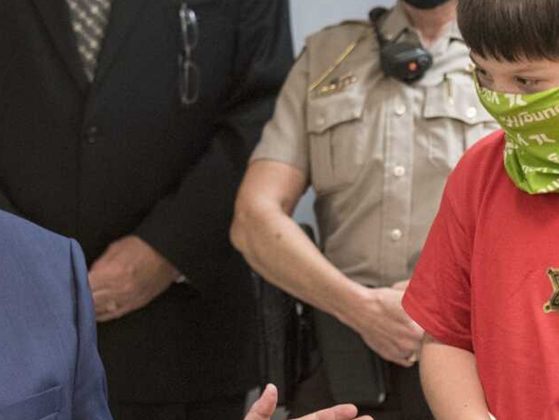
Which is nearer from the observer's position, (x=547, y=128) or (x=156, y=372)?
(x=547, y=128)

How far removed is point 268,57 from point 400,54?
572mm

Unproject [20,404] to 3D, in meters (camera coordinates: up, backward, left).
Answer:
(-0.28, -2.40, 0.37)

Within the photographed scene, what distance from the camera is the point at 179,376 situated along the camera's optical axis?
3.81 m

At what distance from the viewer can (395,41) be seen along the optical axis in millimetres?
3463

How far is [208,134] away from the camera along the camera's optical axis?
3.90m

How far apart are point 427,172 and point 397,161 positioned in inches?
2.5

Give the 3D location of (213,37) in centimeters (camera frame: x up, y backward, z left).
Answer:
(40, -388, 15)

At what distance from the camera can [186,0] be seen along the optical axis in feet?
12.6

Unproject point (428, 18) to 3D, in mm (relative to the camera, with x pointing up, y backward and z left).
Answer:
(394, -3456, -307)

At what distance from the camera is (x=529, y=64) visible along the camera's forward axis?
2369 mm

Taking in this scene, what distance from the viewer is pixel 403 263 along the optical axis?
3.40 meters

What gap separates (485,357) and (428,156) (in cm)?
96

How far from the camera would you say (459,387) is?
2.52 m

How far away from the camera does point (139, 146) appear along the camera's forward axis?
151 inches

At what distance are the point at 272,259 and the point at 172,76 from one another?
2.10 ft

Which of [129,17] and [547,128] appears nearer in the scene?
[547,128]

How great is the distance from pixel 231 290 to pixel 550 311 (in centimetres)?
152

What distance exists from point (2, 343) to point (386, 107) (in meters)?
1.24

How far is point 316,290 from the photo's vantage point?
3.33m

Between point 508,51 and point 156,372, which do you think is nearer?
point 508,51
